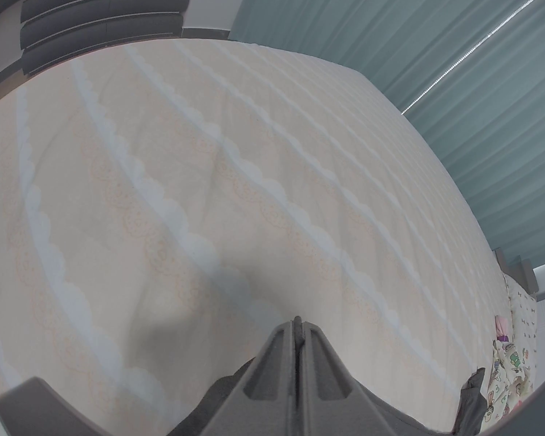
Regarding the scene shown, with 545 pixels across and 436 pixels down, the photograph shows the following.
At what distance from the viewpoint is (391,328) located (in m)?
0.143

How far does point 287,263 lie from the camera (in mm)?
133

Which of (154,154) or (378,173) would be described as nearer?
(154,154)

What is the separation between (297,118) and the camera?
23.9 centimetres

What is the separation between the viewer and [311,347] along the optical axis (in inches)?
2.61

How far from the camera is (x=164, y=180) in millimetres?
127

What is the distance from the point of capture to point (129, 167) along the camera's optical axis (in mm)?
121

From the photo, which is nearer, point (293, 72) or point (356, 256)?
point (356, 256)

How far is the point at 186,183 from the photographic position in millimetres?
132

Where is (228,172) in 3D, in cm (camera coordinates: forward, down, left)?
(15.2, -3.7, 3.6)

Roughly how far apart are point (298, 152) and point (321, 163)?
0.030m

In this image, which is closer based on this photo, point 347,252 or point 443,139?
point 347,252

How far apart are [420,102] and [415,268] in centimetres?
130.9

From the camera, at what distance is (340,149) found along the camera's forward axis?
245mm

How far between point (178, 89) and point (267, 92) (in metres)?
0.124

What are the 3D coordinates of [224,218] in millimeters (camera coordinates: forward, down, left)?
(131, 0, 34)

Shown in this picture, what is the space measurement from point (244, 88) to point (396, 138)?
422mm

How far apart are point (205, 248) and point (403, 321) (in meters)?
0.202

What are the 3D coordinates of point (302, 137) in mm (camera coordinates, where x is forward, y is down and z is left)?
(220, -99, -35)

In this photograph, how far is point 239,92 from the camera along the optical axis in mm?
219

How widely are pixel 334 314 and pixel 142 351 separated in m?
0.128

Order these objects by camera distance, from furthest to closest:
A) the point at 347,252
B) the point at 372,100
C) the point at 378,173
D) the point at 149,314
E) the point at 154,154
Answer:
the point at 372,100 > the point at 378,173 > the point at 347,252 > the point at 154,154 > the point at 149,314

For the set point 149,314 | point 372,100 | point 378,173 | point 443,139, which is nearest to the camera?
point 149,314
